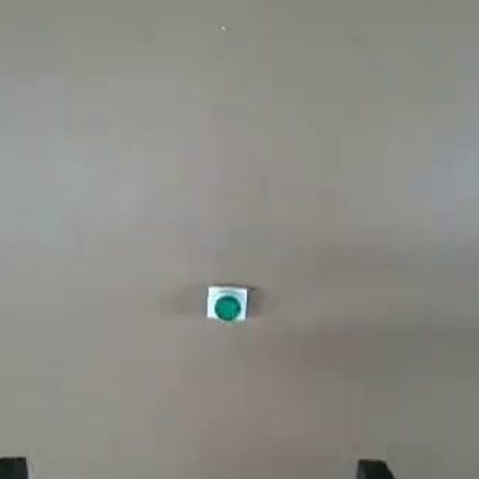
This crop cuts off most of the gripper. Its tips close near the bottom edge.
To line the gripper up with the green button switch at pixel (228, 308), it needs to move 0.4 cm to the right.
The approach depth from the fingertips to the green button switch at pixel (228, 308) is about 36.4 cm.
